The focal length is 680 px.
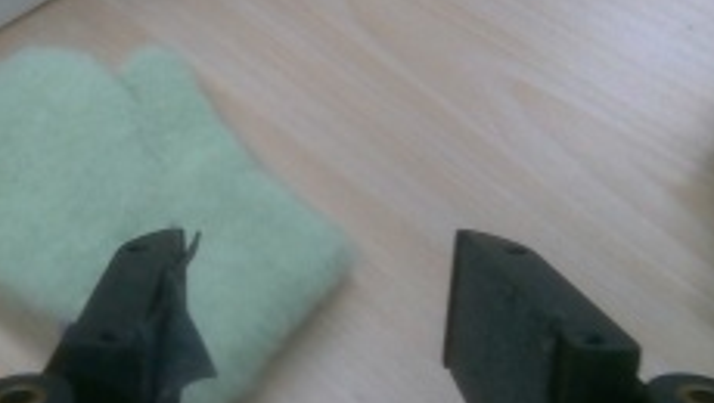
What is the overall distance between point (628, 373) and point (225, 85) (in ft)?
0.530

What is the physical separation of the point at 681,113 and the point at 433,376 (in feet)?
0.397

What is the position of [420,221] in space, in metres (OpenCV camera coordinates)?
(0.017, 0.006, 0.189)

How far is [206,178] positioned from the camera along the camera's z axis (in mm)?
177

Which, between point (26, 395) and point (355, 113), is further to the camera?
point (355, 113)

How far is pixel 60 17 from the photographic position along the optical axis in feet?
0.720

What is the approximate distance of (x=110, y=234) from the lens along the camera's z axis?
0.521ft

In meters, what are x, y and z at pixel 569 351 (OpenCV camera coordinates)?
(0.022, 0.016, 0.074)

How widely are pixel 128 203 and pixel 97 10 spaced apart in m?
0.093

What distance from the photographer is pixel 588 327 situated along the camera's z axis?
0.077m

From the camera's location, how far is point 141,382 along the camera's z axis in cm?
6.8

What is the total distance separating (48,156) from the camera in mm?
167

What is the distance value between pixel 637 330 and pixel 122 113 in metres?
0.145

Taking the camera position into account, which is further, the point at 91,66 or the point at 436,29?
the point at 436,29

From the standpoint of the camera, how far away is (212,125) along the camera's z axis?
0.189m

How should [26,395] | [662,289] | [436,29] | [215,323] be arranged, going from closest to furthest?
[26,395], [215,323], [662,289], [436,29]

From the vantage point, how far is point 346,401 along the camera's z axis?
15.7cm

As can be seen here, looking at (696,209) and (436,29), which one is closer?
(696,209)

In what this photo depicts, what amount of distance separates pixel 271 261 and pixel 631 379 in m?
0.106

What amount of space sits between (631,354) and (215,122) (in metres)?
0.140

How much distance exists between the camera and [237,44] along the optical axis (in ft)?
0.724

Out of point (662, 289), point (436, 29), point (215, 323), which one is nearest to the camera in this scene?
point (215, 323)

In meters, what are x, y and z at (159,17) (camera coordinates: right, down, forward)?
(-0.067, -0.063, 0.224)
